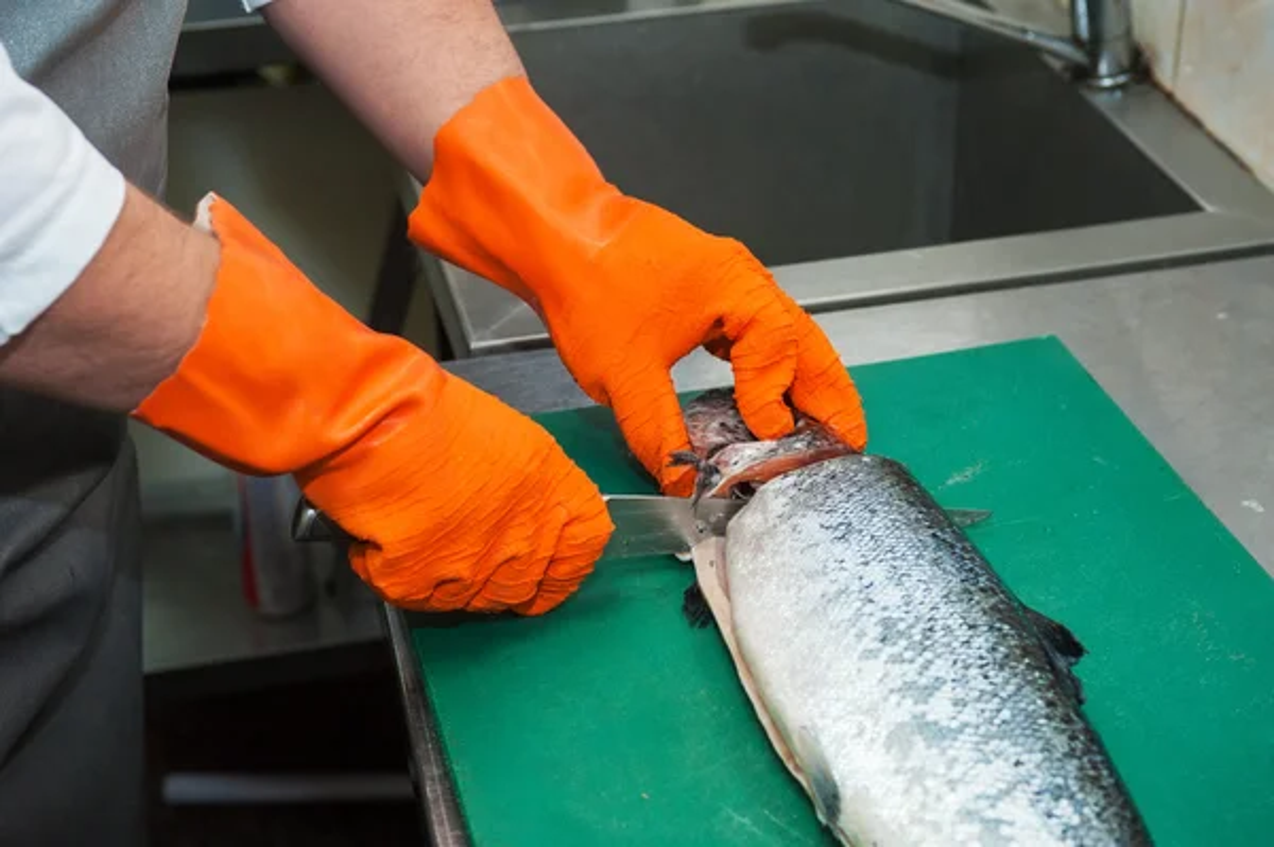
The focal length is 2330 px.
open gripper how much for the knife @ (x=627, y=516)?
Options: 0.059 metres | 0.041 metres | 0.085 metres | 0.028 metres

0.028 metres

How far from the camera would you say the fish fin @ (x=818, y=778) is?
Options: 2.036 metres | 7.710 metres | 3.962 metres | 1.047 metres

1.047 metres

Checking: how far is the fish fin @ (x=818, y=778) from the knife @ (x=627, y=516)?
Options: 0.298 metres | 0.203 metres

0.203 metres

